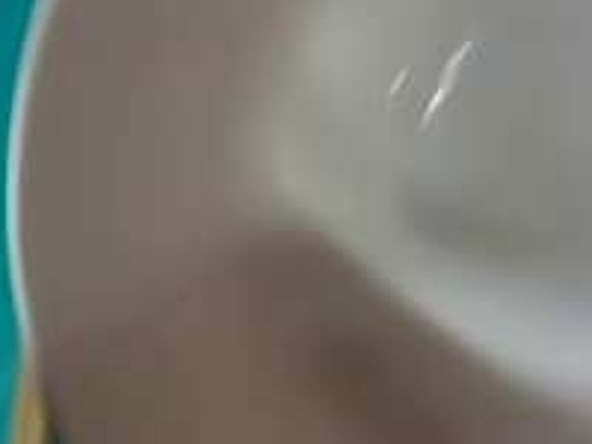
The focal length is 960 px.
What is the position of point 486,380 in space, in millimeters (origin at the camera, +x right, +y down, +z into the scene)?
(25, 22, 141)

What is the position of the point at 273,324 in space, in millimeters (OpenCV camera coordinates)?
(-4, 14, 134)

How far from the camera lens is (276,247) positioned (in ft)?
0.44

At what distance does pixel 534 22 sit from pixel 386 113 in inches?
0.86

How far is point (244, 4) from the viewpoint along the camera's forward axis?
0.422 ft

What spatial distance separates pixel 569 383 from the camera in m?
0.14

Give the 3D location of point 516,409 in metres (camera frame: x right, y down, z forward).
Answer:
(0.029, 0.026, 0.140)

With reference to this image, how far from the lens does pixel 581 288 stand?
0.14m

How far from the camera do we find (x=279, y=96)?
0.436 feet

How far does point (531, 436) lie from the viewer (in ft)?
0.46

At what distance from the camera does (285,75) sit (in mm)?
132

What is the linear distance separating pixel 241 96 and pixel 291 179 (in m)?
0.01

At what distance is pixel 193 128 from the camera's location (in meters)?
0.13

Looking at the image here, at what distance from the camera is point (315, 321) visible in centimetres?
13.6
